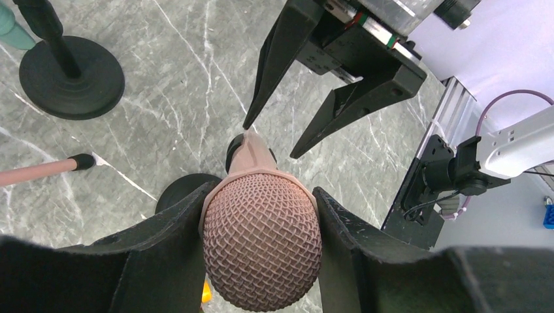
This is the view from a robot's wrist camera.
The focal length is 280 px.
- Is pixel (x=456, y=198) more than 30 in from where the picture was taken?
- No
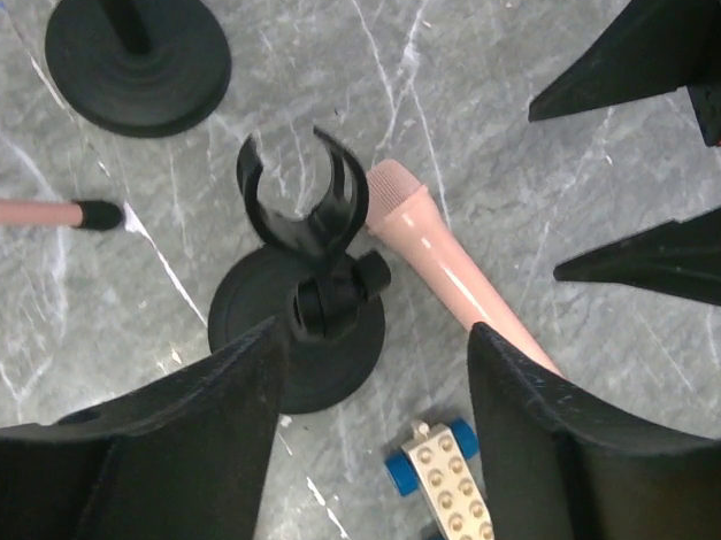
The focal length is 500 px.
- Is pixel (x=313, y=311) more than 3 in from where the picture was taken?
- Yes
